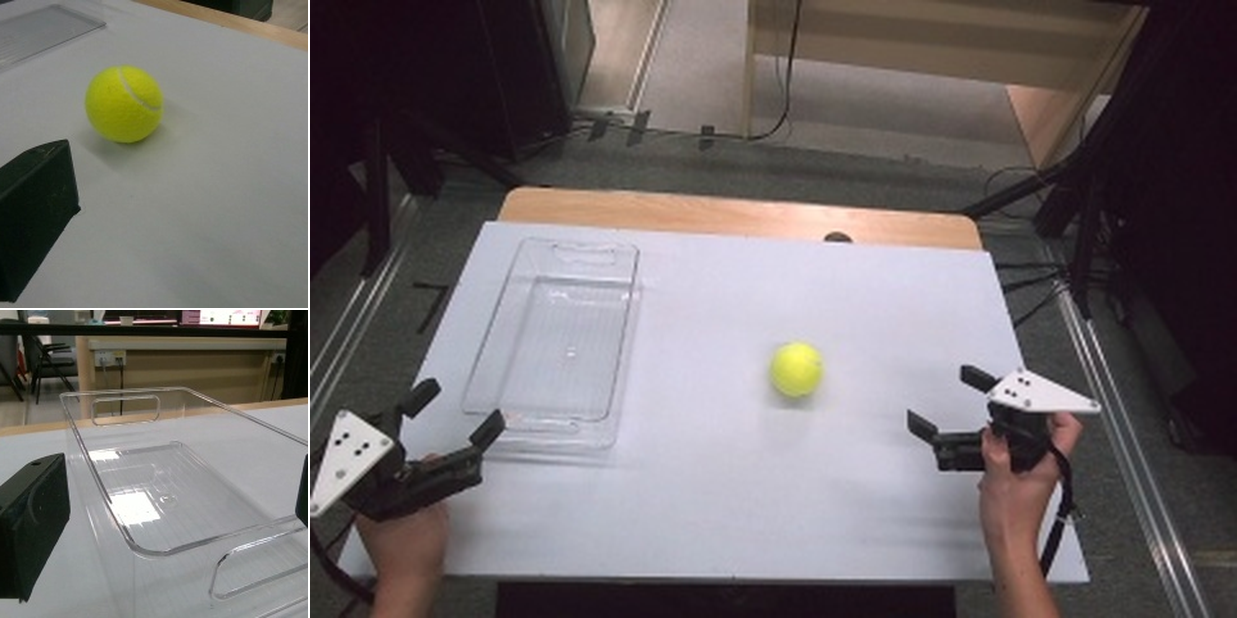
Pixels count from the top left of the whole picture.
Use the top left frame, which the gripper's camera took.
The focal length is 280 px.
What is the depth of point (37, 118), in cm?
29.2
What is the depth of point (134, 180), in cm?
23.0
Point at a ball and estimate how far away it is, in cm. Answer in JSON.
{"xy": [123, 103], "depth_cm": 21.7}
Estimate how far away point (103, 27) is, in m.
0.45
